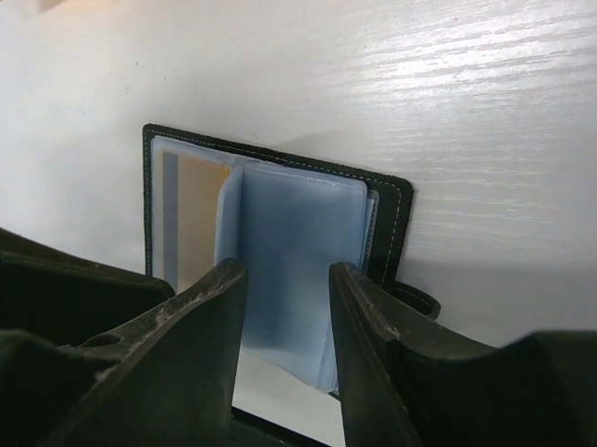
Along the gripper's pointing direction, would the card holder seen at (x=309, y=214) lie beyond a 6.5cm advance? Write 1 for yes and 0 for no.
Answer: 0
